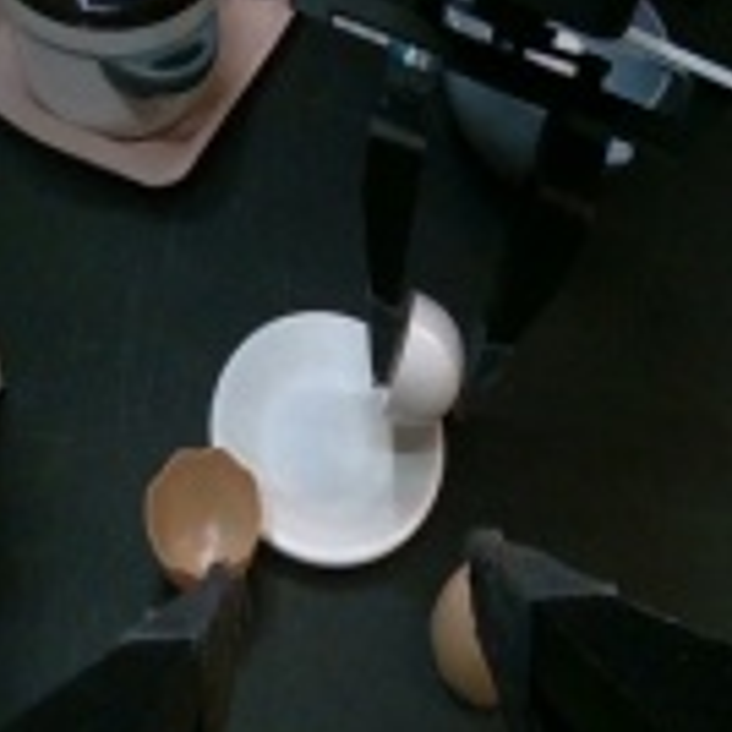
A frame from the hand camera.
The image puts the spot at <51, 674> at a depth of 329 millimeters.
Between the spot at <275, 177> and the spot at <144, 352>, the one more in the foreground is the spot at <144, 352>.
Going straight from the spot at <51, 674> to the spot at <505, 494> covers 207 millimeters.
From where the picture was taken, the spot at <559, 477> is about 409 millimeters away.
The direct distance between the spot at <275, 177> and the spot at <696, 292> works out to 238 millimeters.
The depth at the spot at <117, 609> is 344 millimeters.
